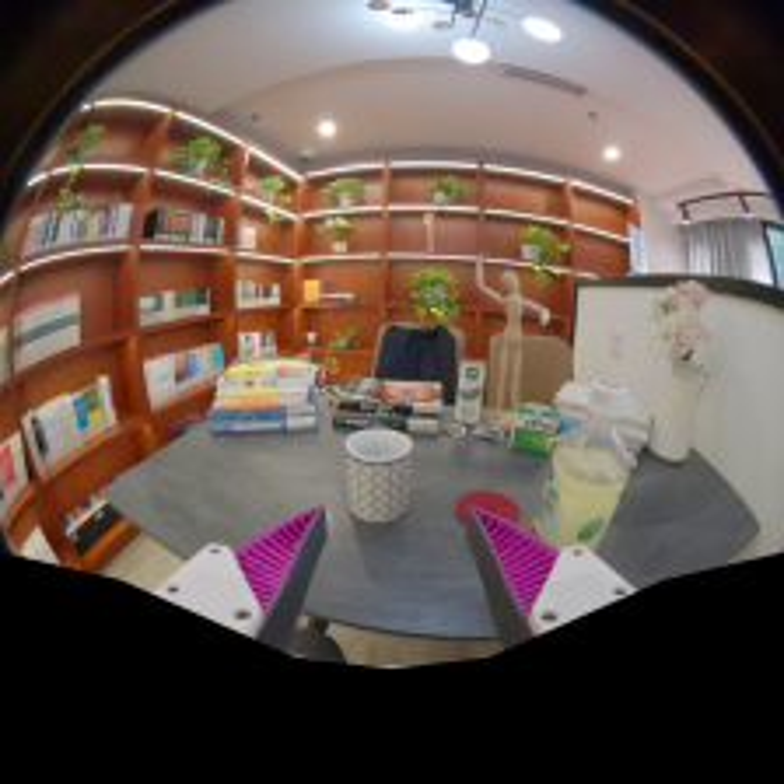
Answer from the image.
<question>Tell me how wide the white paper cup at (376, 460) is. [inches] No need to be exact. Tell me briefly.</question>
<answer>The white paper cup at (376, 460) measures 3 inches across.</answer>
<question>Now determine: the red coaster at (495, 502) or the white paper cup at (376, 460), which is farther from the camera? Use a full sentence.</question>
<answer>Looking at the red coaster at (495, 502) and the white paper cup at (376, 460), the one further back is the red coaster.</answer>
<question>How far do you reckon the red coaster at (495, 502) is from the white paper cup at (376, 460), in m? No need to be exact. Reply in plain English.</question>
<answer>Straight-line distance, the red coaster at (495, 502) to the white paper cup at (376, 460): 0.19 meters.</answer>
